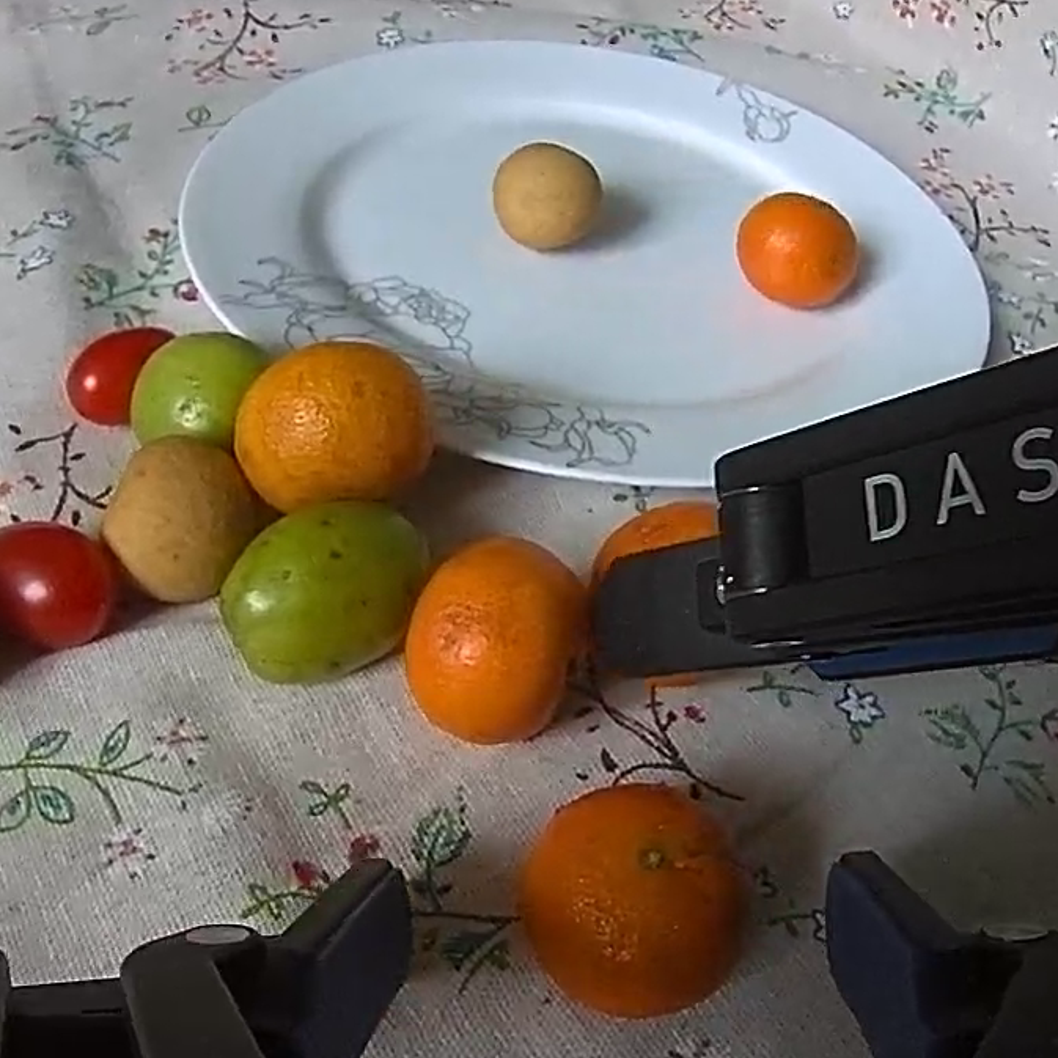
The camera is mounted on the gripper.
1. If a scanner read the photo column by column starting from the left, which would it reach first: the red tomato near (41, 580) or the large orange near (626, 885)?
the red tomato
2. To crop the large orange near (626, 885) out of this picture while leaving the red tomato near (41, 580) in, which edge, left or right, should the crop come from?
right
